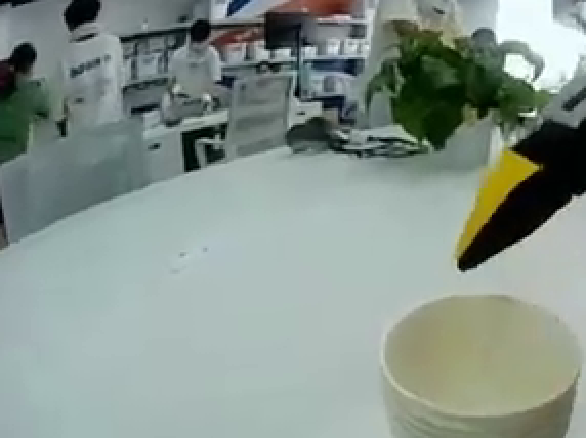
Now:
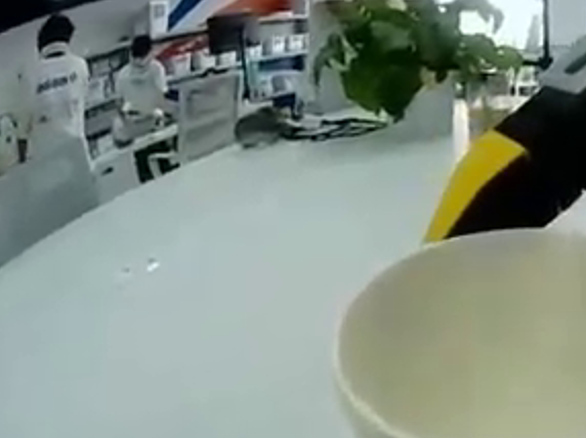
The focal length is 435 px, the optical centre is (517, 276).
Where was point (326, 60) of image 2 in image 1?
[379, 86]
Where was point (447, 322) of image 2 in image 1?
[440, 333]
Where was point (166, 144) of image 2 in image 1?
[214, 130]
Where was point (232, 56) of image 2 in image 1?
[287, 52]
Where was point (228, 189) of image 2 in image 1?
[277, 192]
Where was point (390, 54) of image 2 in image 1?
[438, 91]
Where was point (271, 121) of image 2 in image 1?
[321, 132]
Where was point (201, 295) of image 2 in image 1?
[252, 286]
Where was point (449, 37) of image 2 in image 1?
[493, 78]
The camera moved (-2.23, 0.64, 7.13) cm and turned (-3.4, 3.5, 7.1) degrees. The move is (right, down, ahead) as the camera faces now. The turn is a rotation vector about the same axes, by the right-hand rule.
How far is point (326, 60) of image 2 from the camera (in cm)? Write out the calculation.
Match in image 1: (379, 86)
Lens distortion: too large to triangulate
Estimated depth ≈ 68.2 cm
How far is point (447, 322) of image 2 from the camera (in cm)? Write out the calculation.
Match in image 1: (440, 333)
Lens distortion: small
Corrected for the turn = (440, 333) rotated by (3.4, -3.5, -7.1) degrees = (419, 318)
Shift in x = 419 - 447 = -28 px
Pixels from centre = 419 - 517 = -98 px
Depth = (focal length × move right - pixels from centre × move ahead) / shift = (435 × (-2.23) - (-98) × 7.13) / (-28) = (-970.05 - (-698.74)) / (-28) = -271.31 / (-28) = 9.7 cm
